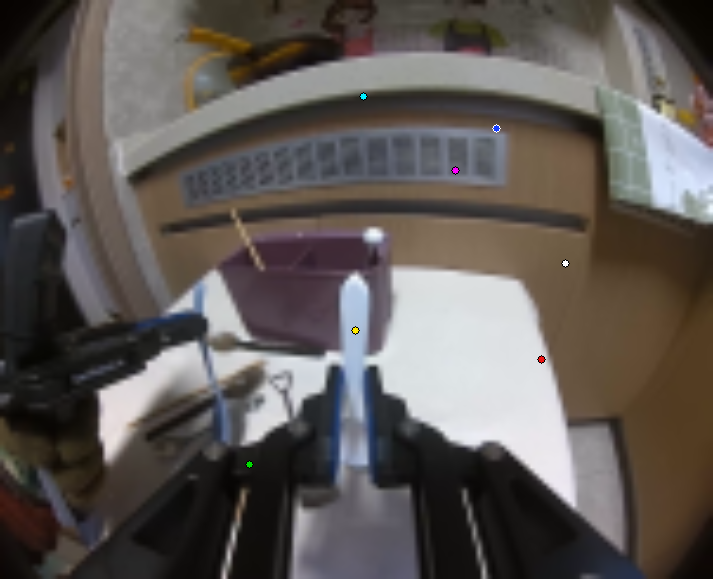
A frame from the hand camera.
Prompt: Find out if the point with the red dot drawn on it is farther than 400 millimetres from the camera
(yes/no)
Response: no

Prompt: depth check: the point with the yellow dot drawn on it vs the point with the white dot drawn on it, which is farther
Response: the point with the white dot drawn on it

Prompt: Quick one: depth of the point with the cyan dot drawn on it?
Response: 298 millimetres

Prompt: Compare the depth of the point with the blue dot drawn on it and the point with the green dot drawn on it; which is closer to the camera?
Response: the point with the green dot drawn on it

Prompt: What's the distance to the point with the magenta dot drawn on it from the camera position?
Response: 327 millimetres

